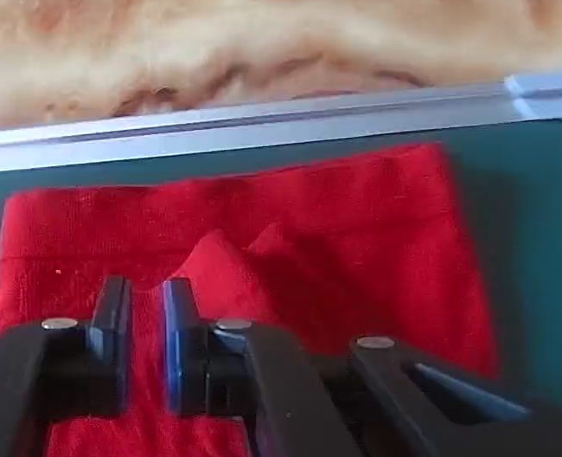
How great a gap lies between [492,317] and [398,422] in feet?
0.47

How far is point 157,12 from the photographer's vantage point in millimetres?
292

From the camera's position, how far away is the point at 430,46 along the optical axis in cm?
27.8

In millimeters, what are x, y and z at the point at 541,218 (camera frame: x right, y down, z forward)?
(97, -2, 226)

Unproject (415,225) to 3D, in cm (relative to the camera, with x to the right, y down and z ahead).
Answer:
(4.5, 0.0, 21.5)

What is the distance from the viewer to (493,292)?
21.5 centimetres

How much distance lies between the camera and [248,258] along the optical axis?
20.0 centimetres

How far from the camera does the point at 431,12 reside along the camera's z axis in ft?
0.94

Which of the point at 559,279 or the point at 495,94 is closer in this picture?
the point at 559,279

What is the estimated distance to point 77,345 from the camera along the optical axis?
0.311 ft

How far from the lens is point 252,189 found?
0.22 meters

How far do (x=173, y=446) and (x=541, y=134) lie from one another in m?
0.18

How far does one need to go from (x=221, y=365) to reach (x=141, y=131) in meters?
0.16

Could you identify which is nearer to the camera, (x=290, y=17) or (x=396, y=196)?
(x=396, y=196)

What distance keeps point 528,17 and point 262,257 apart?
186mm

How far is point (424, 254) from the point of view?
21.2 centimetres

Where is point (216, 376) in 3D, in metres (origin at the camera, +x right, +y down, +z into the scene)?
(-0.009, 0.022, 0.096)

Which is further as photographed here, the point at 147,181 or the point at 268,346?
the point at 147,181

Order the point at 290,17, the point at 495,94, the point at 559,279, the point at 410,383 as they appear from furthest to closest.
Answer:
the point at 290,17 → the point at 495,94 → the point at 559,279 → the point at 410,383

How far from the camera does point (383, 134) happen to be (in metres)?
0.24

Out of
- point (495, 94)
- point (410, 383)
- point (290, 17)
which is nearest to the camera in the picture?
point (410, 383)

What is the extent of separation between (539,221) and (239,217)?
0.362ft

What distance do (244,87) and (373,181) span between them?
0.261ft
